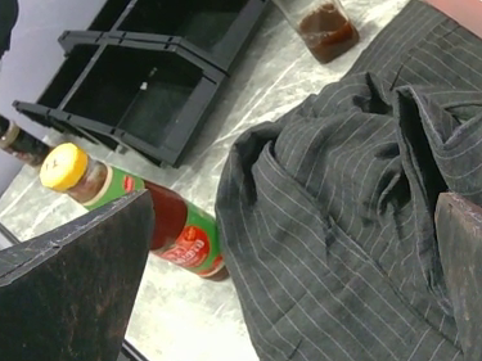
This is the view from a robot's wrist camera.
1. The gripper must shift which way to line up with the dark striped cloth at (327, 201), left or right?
right
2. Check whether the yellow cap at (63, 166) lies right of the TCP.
no
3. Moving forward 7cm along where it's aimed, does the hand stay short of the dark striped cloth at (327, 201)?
yes
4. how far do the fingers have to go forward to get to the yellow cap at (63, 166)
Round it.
about 12cm
